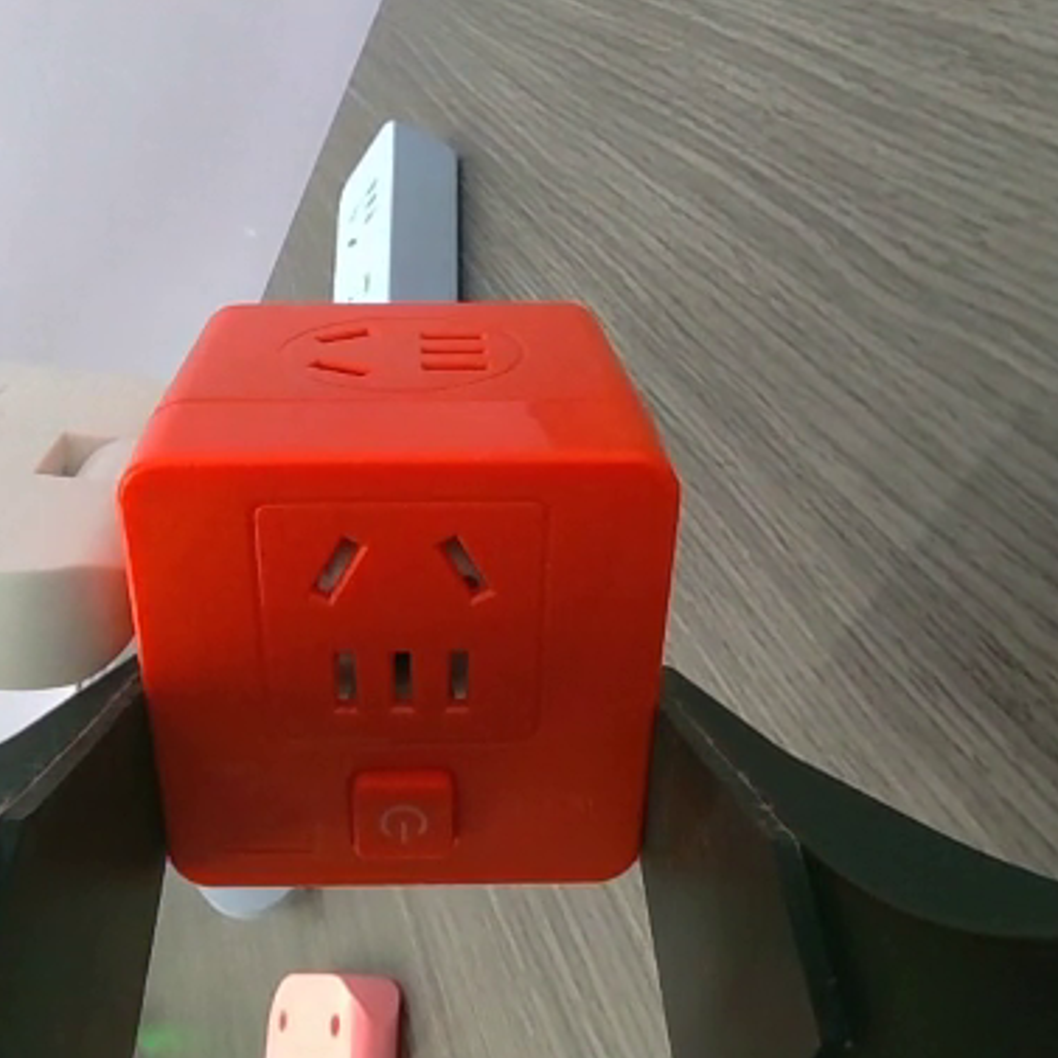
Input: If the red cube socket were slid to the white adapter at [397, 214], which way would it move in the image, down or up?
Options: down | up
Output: up
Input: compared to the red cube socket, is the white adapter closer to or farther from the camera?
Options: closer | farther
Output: farther
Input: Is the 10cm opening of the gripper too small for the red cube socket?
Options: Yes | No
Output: No
